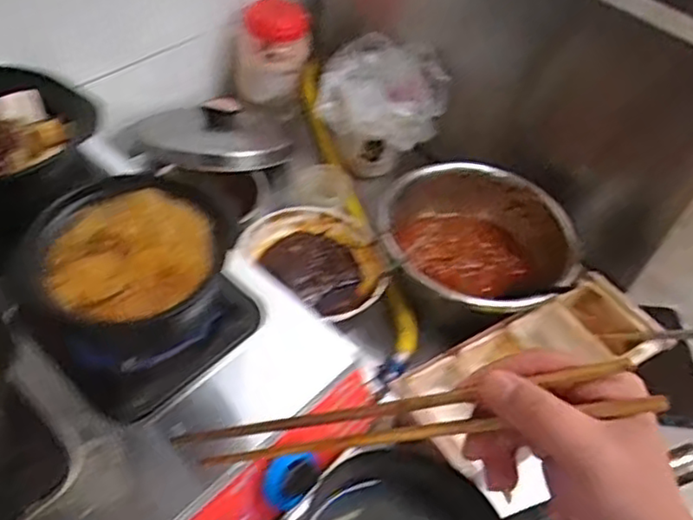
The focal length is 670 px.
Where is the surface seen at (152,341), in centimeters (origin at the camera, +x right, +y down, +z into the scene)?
(-17.6, 7.4, 59.5)

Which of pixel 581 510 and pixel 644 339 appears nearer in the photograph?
pixel 581 510

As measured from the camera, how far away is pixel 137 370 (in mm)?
585

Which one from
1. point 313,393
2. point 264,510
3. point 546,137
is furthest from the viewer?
point 546,137

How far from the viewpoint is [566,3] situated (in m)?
0.854

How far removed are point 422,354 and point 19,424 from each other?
45.9 cm

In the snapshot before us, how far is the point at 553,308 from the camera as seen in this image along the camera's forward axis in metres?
0.766

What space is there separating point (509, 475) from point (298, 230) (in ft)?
1.671

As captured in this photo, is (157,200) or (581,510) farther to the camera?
(157,200)

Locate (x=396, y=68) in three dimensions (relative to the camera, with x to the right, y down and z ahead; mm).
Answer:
(66, -257, 906)

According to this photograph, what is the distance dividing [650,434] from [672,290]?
2.362 ft

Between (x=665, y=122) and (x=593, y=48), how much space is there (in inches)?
5.17

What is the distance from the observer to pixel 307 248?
829 mm

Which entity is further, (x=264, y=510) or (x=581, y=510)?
(x=264, y=510)

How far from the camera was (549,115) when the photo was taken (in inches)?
39.30

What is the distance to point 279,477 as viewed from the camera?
573 mm

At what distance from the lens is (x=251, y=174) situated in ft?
2.720

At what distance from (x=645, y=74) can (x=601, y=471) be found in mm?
600

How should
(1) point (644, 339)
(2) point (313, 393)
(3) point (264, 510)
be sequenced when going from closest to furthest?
(3) point (264, 510) < (2) point (313, 393) < (1) point (644, 339)

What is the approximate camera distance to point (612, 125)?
904mm

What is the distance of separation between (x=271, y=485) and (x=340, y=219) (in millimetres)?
361

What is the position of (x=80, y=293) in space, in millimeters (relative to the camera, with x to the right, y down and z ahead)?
(-219, 27, 536)

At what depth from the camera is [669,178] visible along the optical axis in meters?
0.890
